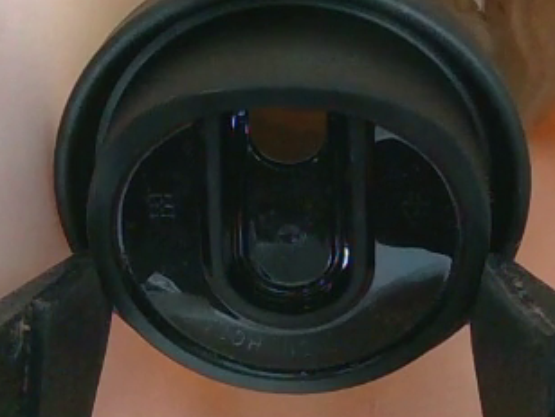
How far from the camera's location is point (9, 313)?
0.11 m

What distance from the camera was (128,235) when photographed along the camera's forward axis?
0.14 m

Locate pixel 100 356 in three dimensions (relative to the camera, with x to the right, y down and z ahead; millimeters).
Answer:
(-31, 26, 143)

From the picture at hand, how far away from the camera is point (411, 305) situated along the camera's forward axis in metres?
0.14

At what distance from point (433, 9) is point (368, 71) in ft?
0.06

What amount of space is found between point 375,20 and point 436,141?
24 millimetres

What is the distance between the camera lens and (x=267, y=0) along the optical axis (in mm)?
129

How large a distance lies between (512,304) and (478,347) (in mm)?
29

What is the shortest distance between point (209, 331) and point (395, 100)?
0.06 metres

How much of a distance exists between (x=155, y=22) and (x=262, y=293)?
0.05 meters

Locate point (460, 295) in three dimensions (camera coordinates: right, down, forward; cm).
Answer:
(3.3, 1.5, 13.8)

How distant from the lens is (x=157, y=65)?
0.426ft

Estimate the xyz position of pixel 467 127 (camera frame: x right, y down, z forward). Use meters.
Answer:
(0.032, -0.013, 0.127)

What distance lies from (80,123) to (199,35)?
0.086 ft

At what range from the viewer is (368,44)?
125 mm

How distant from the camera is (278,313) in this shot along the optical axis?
0.14 meters

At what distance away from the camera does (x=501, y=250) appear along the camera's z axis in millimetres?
142

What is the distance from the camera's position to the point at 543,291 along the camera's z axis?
0.12 m
